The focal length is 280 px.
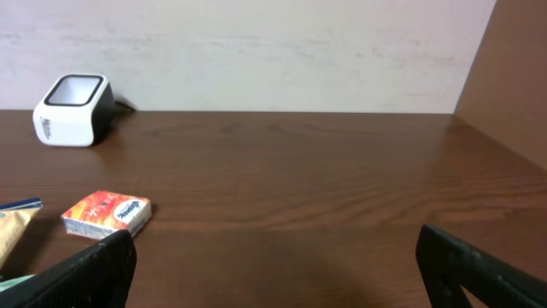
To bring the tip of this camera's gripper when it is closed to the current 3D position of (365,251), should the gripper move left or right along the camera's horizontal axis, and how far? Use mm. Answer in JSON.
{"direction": "right", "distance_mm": 101}

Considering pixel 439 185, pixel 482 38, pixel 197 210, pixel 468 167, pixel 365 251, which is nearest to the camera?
pixel 365 251

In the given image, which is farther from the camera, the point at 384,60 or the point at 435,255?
the point at 384,60

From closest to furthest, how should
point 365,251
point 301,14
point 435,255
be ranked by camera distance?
point 435,255 < point 365,251 < point 301,14

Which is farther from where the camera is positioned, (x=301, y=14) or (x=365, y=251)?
(x=301, y=14)

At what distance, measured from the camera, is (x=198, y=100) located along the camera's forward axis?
58.2cm

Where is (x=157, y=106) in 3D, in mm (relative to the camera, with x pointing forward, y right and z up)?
(580, -238, 97)

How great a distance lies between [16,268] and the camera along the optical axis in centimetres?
25.8

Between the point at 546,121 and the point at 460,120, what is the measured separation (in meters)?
0.172

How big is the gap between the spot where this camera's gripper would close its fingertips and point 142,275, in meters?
0.218

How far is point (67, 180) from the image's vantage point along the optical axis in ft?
1.224

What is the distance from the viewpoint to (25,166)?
0.395 metres

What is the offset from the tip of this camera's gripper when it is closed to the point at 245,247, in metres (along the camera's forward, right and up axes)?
(0.198, -0.026, -0.065)

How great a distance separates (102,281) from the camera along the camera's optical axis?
77 millimetres

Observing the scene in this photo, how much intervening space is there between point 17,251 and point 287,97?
1.585ft

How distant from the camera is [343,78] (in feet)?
1.920

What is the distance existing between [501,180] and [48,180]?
66.1 centimetres

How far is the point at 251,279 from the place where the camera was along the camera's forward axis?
0.858 feet

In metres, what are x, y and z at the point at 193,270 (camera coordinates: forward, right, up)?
(0.265, -0.074, -0.113)

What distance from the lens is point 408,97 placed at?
622mm

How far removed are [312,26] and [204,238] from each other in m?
0.431

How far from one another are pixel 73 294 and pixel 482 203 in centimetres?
45.9

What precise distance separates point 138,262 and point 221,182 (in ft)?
0.483

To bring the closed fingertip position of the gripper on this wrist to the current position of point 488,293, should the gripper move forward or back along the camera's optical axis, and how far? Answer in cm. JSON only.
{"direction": "back", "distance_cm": 2.9}

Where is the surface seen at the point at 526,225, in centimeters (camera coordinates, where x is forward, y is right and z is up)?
(34.4, 31.9, -9.1)

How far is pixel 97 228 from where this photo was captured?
27.6 centimetres

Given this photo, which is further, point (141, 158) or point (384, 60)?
point (384, 60)
